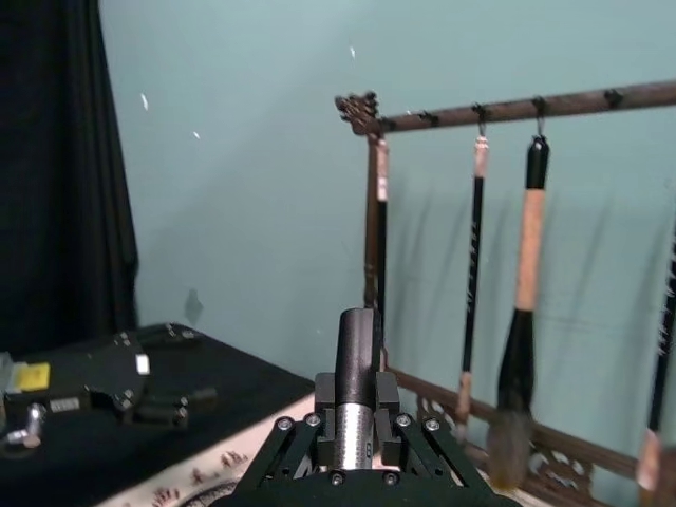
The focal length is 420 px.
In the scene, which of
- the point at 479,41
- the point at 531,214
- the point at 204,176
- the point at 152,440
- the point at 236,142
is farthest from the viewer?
the point at 204,176

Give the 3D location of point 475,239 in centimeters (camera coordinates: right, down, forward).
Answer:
(10.6, -1.1, 31.3)

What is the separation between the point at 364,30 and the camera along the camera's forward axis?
488mm

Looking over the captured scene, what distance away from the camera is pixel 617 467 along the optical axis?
0.27 meters

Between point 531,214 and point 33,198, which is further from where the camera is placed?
point 33,198

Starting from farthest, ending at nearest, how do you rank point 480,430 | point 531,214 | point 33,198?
1. point 33,198
2. point 480,430
3. point 531,214

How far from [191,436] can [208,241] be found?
0.37 metres

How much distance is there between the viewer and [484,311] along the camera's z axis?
0.44m

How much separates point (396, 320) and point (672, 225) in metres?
0.29

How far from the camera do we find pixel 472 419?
378 mm

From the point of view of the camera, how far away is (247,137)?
2.121 feet

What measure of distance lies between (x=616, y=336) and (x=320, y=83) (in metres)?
0.43

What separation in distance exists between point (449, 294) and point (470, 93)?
212 millimetres

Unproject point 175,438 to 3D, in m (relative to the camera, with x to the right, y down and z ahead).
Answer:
(-0.181, 0.210, 0.468)

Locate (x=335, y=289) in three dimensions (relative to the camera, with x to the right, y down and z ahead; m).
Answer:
(0.000, 0.050, 0.571)

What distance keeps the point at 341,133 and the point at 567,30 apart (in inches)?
10.36

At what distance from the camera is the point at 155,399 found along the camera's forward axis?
0.33 meters

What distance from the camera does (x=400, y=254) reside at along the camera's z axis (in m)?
0.50

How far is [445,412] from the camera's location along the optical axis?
0.36m

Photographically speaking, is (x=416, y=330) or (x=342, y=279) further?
(x=342, y=279)

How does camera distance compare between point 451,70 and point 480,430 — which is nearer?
point 480,430

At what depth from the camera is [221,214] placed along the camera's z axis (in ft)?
2.34

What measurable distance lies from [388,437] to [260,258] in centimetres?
54.2
